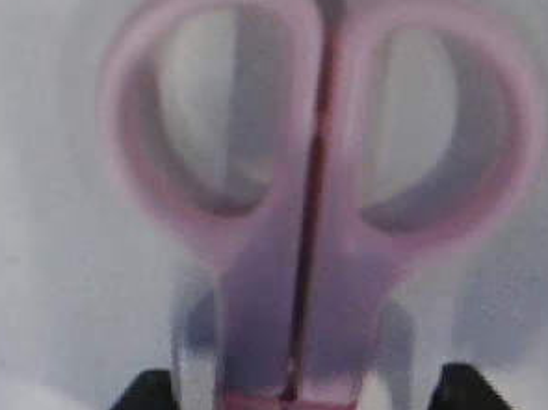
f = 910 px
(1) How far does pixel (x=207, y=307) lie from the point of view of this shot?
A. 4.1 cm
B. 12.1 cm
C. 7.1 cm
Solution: B. 12.1 cm
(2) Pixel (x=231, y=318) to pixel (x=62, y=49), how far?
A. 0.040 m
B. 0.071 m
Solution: A. 0.040 m
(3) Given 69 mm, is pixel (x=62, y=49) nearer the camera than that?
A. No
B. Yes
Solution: A. No
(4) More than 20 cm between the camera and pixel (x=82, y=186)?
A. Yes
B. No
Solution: B. No
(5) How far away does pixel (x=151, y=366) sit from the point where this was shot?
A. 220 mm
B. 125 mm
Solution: B. 125 mm
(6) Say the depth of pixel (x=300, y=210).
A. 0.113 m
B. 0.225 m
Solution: A. 0.113 m
